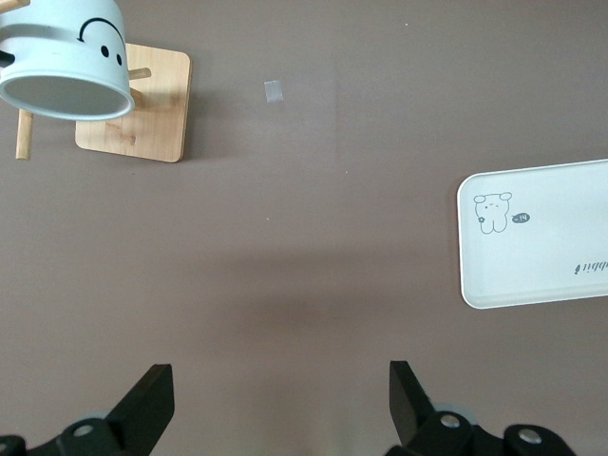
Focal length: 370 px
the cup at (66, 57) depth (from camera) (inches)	10.5
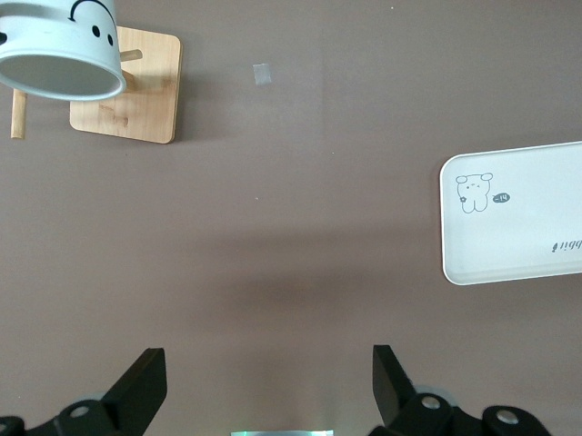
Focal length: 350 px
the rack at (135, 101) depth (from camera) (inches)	21.2
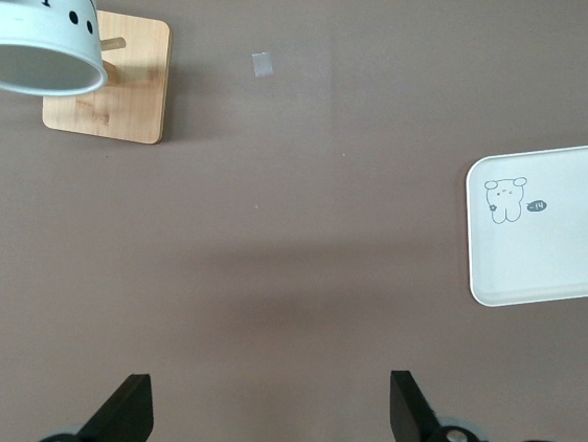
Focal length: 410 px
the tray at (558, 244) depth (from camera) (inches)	22.7
